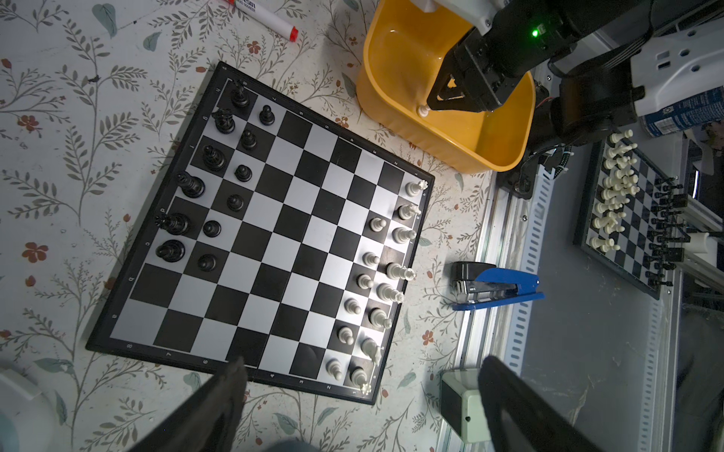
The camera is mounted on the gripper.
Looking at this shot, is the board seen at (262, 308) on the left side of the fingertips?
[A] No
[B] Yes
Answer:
[B] Yes
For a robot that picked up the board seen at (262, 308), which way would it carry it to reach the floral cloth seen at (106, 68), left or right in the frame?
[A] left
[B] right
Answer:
[A] left
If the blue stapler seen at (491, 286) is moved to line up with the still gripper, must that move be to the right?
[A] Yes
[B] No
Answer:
[B] No
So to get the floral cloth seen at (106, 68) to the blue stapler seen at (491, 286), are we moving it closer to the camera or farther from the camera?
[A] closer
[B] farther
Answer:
[B] farther
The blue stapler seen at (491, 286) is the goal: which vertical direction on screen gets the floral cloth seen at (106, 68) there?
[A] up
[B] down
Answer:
[B] down
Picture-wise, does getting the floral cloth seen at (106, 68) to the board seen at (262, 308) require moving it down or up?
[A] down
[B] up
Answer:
[A] down
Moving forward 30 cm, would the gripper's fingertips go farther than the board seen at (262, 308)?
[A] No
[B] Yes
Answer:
[B] Yes
